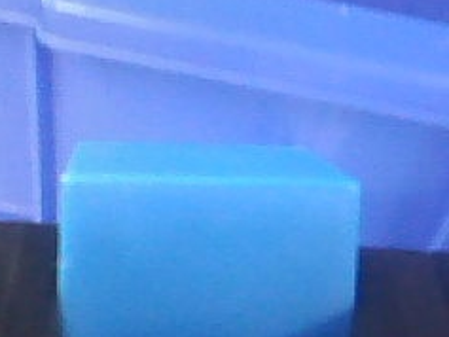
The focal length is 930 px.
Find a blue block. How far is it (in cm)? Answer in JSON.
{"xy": [203, 303], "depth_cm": 10.5}
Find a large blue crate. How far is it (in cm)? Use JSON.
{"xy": [226, 69], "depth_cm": 26.2}
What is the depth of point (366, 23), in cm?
25.3
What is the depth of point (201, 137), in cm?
30.1
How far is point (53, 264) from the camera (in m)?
0.106
